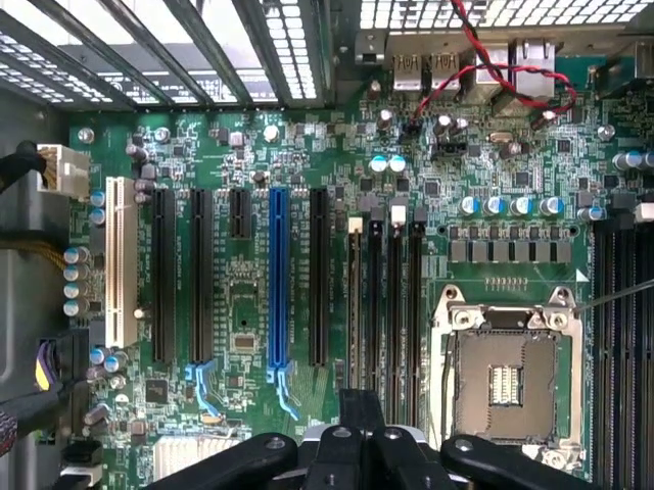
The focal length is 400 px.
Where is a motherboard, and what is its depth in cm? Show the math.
Pixel: (284, 257)
Edges: (70, 278), (593, 268)
Apparent span = √((593 - 70)² + (278 - 268)²) = 523 px
Actual span ≈ 27.0 cm
Depth = focal length × actual span / apparent span = 400 × 27.0 / 523 = 20.7 cm
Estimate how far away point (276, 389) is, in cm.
21.2
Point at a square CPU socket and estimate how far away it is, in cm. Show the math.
Pixel: (505, 366)
Edges: (456, 384), (553, 388)
Apparent span = √((553 - 456)² + (388 - 384)²) = 97 px
Actual span ≈ 4.9 cm
Depth = focal length × actual span / apparent span = 400 × 4.9 / 97 = 20.2 cm
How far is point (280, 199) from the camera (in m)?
0.20
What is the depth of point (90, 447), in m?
0.21
